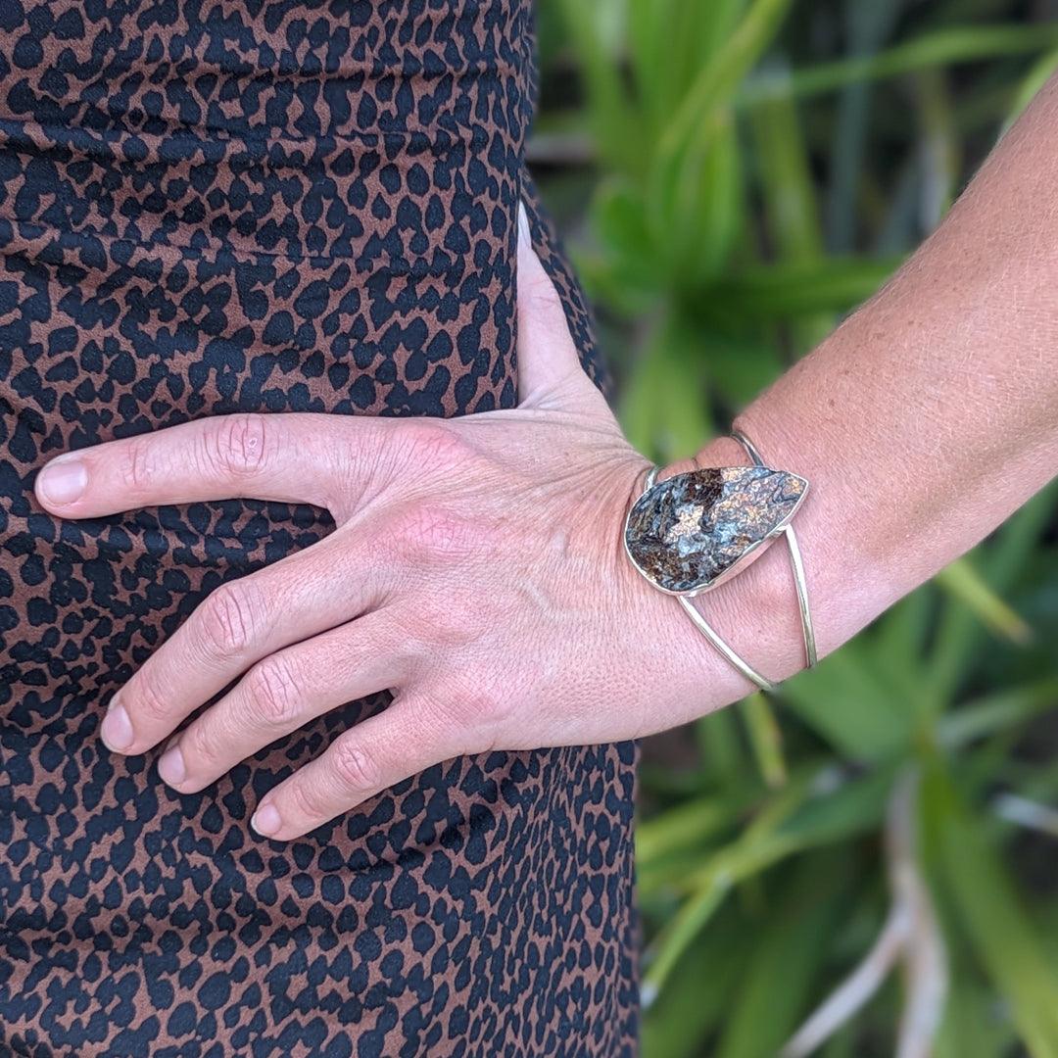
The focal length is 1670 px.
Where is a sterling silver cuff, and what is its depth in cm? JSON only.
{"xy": [717, 537], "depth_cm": 39.7}
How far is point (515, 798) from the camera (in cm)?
42.2
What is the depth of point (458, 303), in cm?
39.9
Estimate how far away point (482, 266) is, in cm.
40.3
